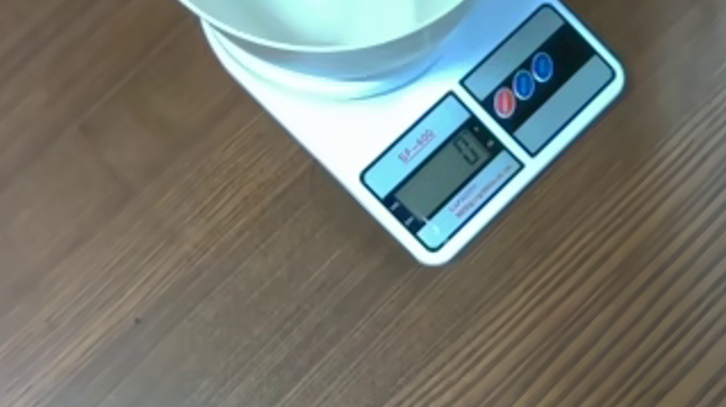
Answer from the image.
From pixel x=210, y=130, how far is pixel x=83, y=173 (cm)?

7.0 cm

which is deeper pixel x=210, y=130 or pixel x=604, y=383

pixel x=210, y=130

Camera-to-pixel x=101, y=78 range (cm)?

43.1 cm

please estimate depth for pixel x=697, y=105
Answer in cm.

39.5 cm

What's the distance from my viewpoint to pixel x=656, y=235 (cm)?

37.8 cm

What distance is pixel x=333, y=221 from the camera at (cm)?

39.7 cm

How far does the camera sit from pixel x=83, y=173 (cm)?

41.8 cm

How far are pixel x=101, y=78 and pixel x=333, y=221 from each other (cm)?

14.9 cm

